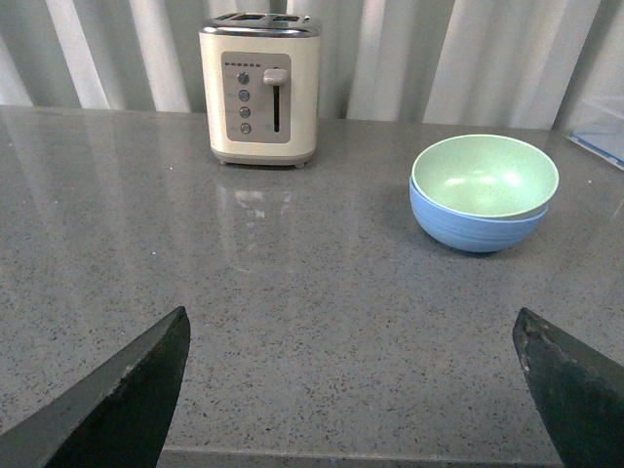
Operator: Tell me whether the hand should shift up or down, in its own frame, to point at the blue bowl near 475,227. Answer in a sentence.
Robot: It's down in the gripper's frame.
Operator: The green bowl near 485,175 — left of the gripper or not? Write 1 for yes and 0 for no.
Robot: 0
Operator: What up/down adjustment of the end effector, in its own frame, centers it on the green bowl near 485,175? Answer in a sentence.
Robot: You'd move 8.5 centimetres down.
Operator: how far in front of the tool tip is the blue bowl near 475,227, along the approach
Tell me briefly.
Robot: 22.8 centimetres from the fingertips.
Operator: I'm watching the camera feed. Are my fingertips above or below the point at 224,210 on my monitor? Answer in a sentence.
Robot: The fingertips appear below the point at 224,210 in the image.
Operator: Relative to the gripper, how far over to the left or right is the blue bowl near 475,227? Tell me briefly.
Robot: Probably 13.7 centimetres to the right.
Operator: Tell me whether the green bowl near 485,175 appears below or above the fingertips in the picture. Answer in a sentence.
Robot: In the picture, the green bowl near 485,175 is above the fingertips.
